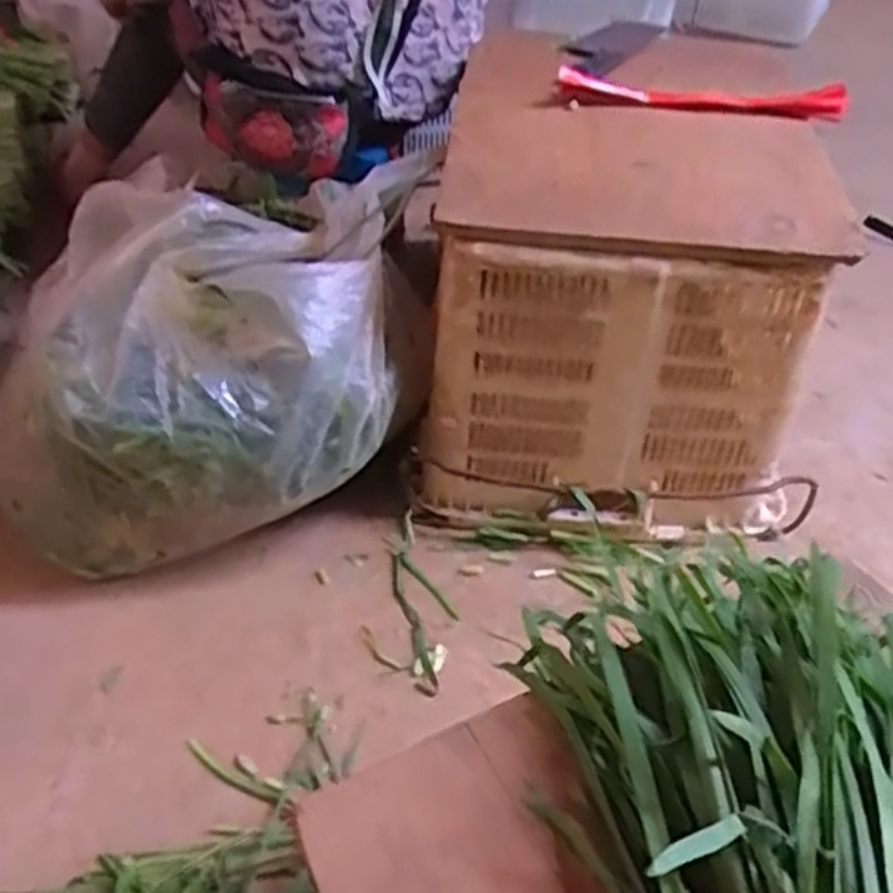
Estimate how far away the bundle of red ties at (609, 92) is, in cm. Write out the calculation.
Opposite edges: (556, 83), (850, 103)
True size ≈ 37.9 cm
Size in the image = √((850 - 556)² + (103 - 83)²) = 295 px
Focal length ≈ 900 px
Depth = focal length · true size / size in the image = 900 · 37.9 / 295 = 115.6 cm
